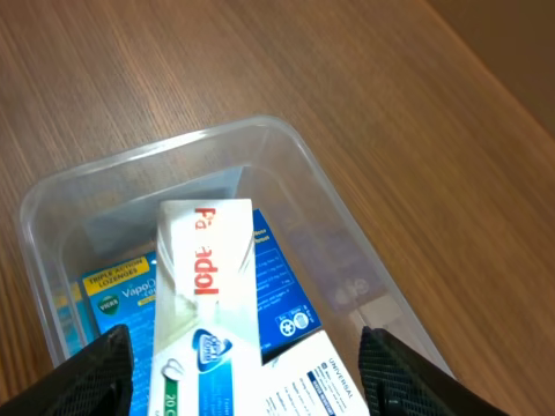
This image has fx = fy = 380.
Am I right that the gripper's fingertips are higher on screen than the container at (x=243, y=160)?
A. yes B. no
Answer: B.
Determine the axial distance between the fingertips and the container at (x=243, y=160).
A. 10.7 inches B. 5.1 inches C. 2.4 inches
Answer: B.
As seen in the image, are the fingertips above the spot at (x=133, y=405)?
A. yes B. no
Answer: A.
